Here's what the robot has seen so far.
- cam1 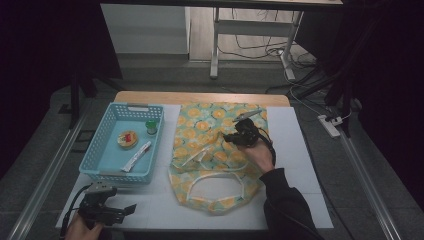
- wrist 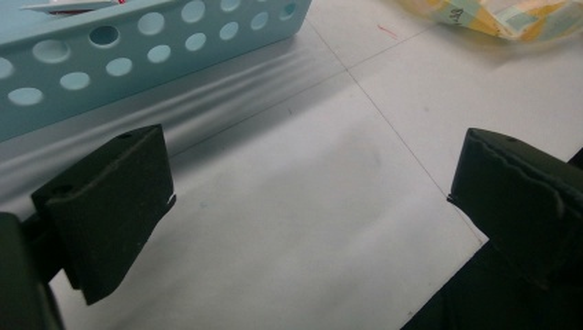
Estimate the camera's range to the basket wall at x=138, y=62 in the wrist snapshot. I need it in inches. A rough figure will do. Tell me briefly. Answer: Roughly 4 inches from the viewpoint.
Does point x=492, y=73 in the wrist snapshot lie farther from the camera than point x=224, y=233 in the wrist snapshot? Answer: Yes
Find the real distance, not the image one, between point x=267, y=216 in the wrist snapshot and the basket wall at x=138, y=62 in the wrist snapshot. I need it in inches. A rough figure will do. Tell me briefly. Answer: Just about 3 inches.
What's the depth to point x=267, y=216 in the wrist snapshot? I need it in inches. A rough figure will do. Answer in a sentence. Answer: I'd estimate 5 inches.
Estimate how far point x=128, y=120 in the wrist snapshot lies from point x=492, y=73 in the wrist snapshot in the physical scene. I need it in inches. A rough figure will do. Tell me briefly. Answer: roughly 8 inches
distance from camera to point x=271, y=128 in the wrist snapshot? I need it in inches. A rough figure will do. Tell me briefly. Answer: Around 5 inches.
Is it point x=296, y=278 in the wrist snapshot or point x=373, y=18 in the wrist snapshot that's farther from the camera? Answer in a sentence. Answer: Point x=373, y=18 in the wrist snapshot is deeper.
